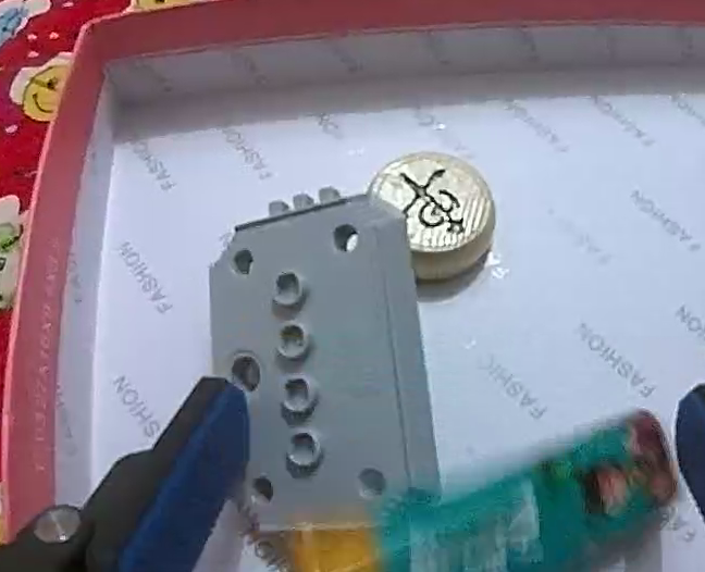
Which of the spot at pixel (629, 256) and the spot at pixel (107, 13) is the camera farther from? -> the spot at pixel (107, 13)
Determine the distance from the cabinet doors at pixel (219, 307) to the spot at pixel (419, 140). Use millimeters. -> can't see any cabinet doors
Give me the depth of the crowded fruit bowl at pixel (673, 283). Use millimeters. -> no crowded fruit bowl in this image
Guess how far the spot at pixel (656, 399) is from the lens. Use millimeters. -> 139 mm
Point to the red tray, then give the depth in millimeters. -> (52, 232), 137 mm
